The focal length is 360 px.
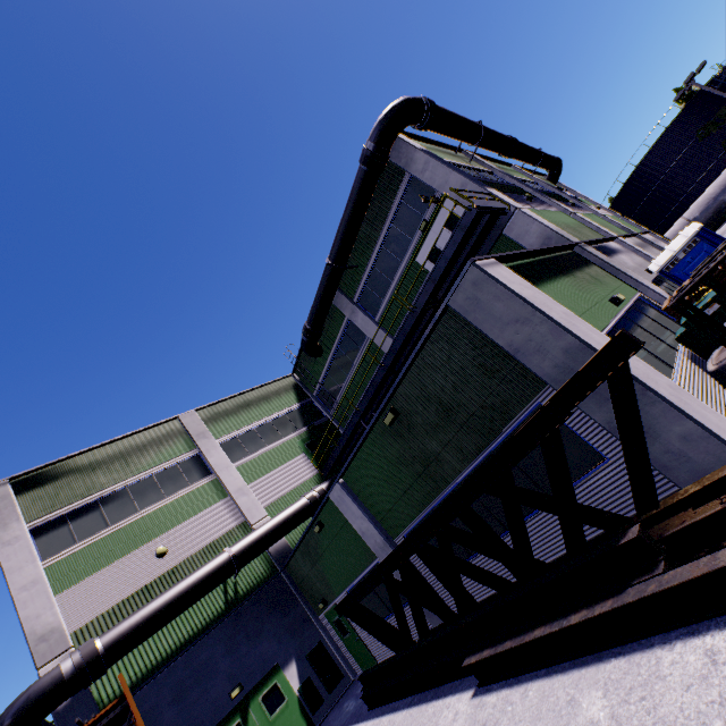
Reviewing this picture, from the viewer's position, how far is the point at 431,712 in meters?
7.04

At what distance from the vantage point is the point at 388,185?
16.8 m

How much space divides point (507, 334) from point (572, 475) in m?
3.02

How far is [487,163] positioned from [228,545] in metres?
24.4

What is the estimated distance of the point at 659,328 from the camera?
964 centimetres

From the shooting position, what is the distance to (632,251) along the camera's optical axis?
1773 centimetres

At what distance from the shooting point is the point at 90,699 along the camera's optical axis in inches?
464

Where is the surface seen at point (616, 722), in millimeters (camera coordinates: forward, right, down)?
(3662, 2558, 3622)

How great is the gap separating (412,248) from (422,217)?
1426mm

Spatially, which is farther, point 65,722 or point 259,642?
point 259,642

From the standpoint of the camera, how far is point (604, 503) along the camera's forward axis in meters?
6.59

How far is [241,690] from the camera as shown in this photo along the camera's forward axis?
518 inches

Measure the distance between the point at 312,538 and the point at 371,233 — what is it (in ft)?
46.4

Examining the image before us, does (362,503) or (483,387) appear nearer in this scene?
(483,387)

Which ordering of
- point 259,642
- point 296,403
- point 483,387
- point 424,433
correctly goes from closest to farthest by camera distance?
point 483,387, point 424,433, point 259,642, point 296,403

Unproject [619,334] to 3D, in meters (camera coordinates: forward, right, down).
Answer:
(5.27, 3.73, -0.42)

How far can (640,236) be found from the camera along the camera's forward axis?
23.5m

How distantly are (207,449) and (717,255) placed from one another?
20.5 meters

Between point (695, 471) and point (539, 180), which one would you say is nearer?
point (695, 471)

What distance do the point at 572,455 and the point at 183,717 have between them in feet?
50.7

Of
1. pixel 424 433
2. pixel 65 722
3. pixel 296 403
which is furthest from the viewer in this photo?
pixel 296 403

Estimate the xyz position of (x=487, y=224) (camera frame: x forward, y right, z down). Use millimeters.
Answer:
(13305, 4553, -5093)

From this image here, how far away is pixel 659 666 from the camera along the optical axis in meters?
3.77
